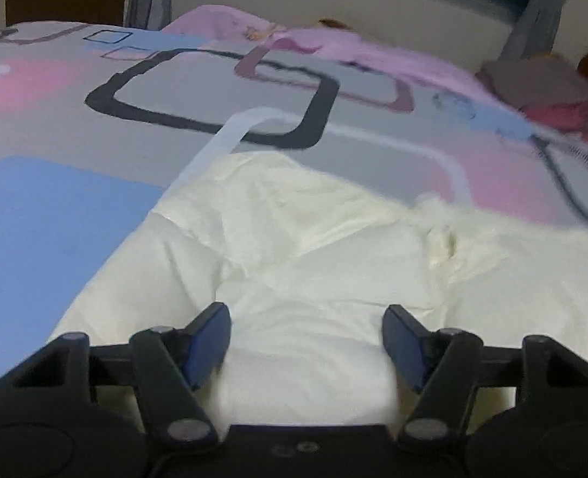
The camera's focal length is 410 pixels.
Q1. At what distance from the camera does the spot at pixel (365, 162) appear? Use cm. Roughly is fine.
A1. Somewhere near 37 centimetres.

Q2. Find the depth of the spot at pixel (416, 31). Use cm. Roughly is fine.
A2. The spot at pixel (416, 31) sits about 169 centimetres away.

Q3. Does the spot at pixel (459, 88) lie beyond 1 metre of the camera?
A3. No.

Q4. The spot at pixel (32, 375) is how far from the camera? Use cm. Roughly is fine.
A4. Its depth is about 8 centimetres.

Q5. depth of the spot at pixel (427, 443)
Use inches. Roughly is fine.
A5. Depth: 2 inches.

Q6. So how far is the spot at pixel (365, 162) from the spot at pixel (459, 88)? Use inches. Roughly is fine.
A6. Straight line: 20 inches.

